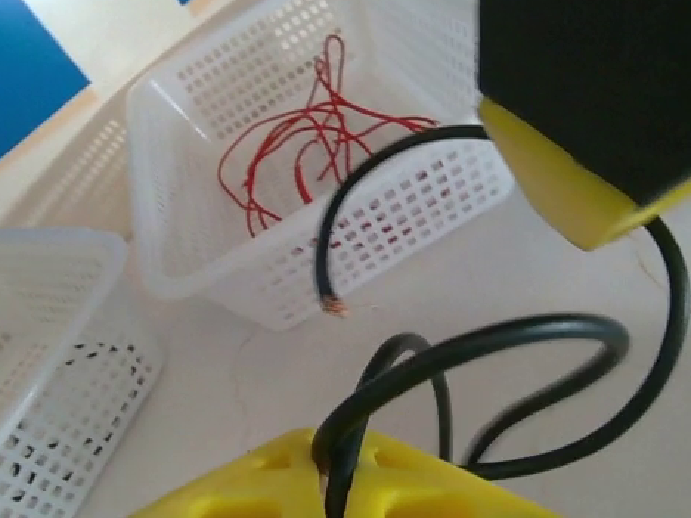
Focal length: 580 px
Where along the depth axis is the surface at 394,210, counting from the camera?
0.342 meters
Give me the direct distance from the surface at 487,505 to the surface at 22,188.
0.574 meters
Let me know the depth of the surface at 578,478.
0.266 meters
How far does the surface at 213,411 lie from the point of view of this shot?
0.382 meters
In this picture, how far from the camera is the surface at 487,505?
0.068 meters
Give me the direct distance from the surface at 213,411 to the surface at 578,478.
0.224 meters
Is it the surface at 251,216 or the surface at 659,208 that's farther from the camera?
The surface at 251,216
Find the depth of the surface at 22,188.
0.534 meters
